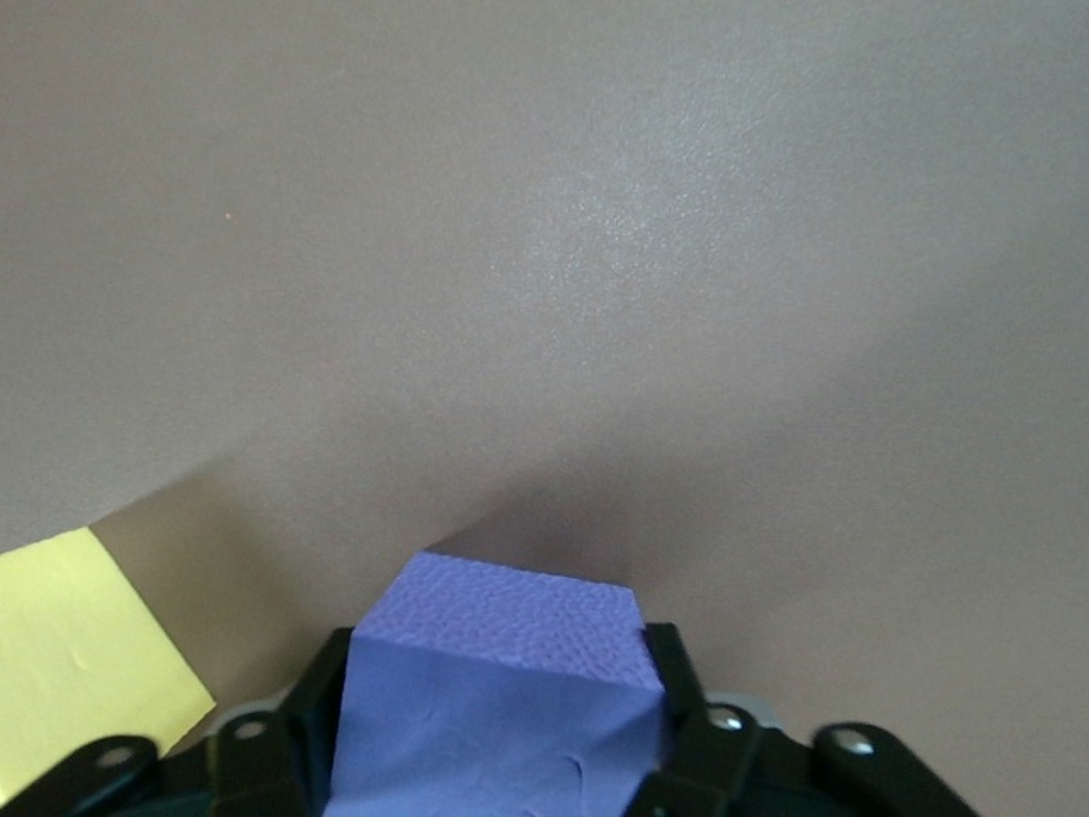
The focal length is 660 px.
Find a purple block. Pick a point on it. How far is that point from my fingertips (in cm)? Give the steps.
Where the fingertips would meet: pixel (504, 651), depth ≈ 16.4 cm
Purple block: pixel (504, 690), depth ≈ 12.4 cm
Ahead = object depth - fingertip depth = 12.4 - 16.4 = -4.0 cm
Right of the fingertips ≈ 0.3 cm
Down from the fingertips ≈ -0.7 cm
Total distance = √(ahead² + right² + down²) = √((-4.0)² + 0.3² + (-0.7)²) = 4.1 cm
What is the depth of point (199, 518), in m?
0.182
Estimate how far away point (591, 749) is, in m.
0.124
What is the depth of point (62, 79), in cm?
17.6
